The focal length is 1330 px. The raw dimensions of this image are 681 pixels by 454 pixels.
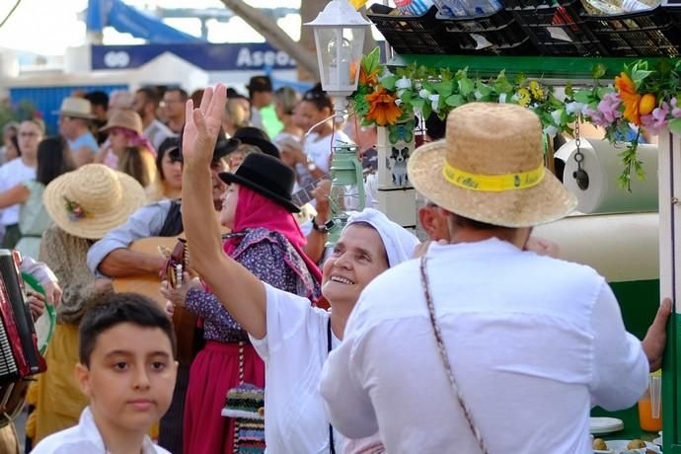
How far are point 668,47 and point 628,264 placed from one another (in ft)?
4.61

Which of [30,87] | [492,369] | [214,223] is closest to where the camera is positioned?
[492,369]

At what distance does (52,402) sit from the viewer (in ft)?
25.4

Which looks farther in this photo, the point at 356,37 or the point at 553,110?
the point at 356,37

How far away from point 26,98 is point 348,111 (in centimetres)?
1505

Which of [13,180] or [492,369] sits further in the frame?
[13,180]

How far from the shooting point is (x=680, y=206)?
4.01 m

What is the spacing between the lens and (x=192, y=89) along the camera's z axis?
22.7 m

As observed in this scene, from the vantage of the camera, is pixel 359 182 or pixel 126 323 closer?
pixel 126 323

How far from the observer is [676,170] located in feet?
13.2

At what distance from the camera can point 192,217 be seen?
4.00m

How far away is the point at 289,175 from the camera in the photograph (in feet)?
20.5

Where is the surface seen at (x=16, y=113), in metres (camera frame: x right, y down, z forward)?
(-4.71, -1.64, 19.25)

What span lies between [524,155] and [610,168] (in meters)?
2.22

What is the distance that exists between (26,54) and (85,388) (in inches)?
986

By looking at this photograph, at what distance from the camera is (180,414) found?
6.72m

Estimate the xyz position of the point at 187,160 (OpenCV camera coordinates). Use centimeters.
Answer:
(-45, -20, 392)

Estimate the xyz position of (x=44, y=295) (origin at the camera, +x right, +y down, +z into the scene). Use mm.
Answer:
(-1398, 324, 6270)

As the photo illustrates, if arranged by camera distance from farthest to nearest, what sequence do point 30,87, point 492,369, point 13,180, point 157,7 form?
point 157,7, point 30,87, point 13,180, point 492,369

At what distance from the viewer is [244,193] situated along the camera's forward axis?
609 centimetres

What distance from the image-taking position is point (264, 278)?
19.3 ft

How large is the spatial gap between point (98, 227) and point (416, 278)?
5447mm

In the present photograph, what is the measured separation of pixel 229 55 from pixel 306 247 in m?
13.6
